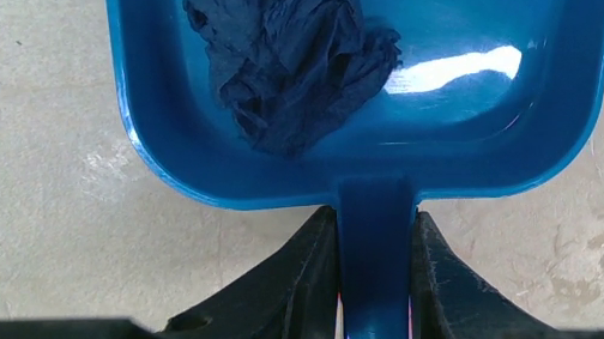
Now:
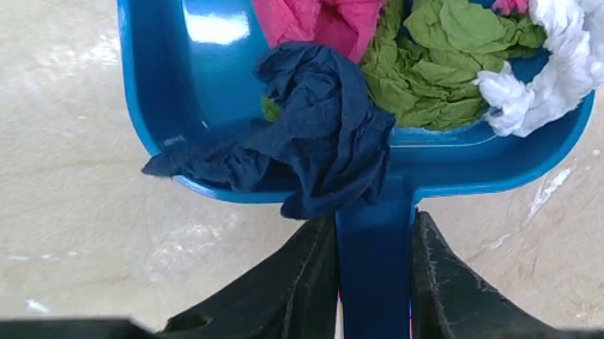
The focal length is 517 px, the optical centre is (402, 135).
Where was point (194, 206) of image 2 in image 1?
[39, 201]
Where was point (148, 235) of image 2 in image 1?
out of view
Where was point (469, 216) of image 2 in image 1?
hidden
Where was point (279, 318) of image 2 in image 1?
on the gripper
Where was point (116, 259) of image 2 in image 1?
out of view
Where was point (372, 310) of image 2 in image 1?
moved
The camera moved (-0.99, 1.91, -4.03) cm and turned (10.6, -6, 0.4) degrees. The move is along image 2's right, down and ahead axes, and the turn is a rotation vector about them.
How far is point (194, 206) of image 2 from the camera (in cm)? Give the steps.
Match in image 1: (39, 201)
Lens distortion: small
Without the rotation = (39, 201) rotated by (-10.6, 6, -0.4) degrees = (103, 296)
Shift in x = 103 - 194 = -91 px
Pixels from centre = 103 - 402 = -299 px
Depth = (focal length · move right - pixels from centre · move ahead) / shift = (517 · (-0.99) - (-299) · (-4.03)) / (-91) = (-511.83 - 1204.97) / (-91) = -1716.8 / (-91) = 18.9 cm
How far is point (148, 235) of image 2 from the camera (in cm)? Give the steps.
Match in image 1: out of view, so can't triangulate
Estimated depth ≈ 18.2 cm
